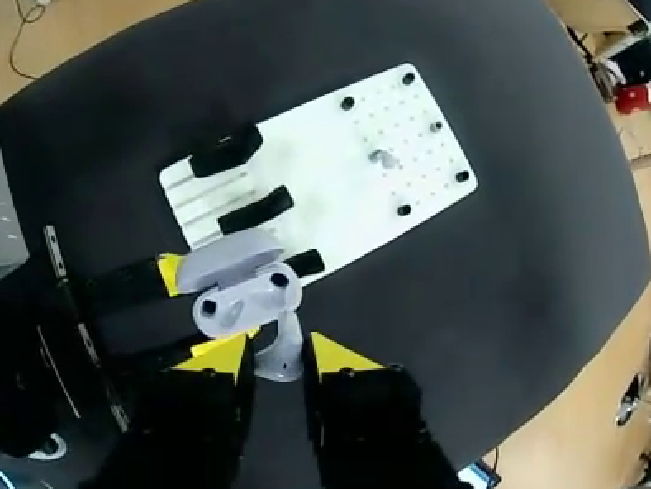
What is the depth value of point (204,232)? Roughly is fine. About 12 in from the camera.
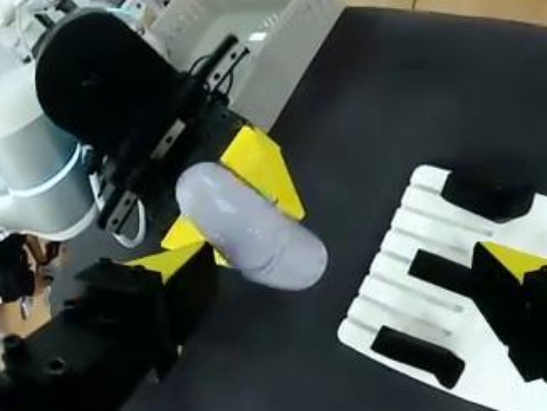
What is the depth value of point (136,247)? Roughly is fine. About 18 in from the camera.
